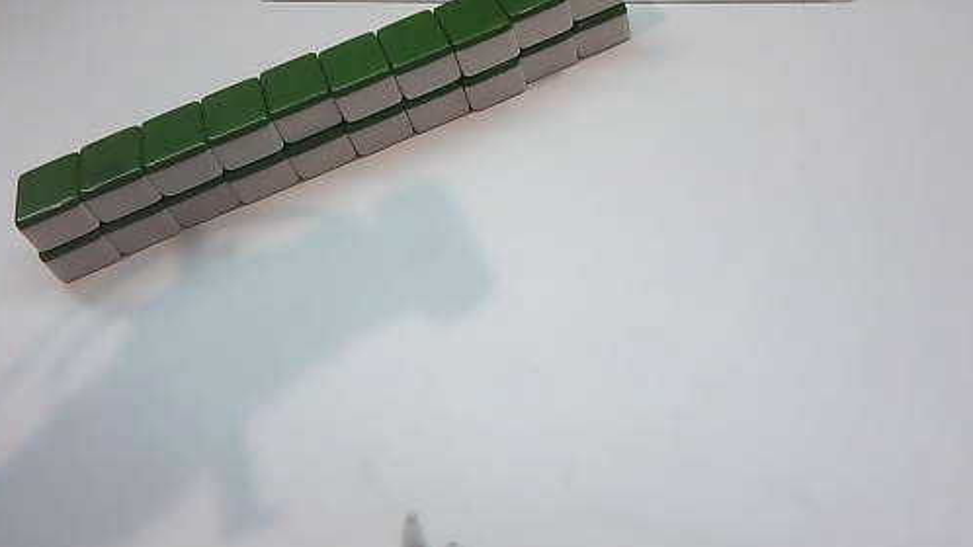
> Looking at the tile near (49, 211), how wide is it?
32mm
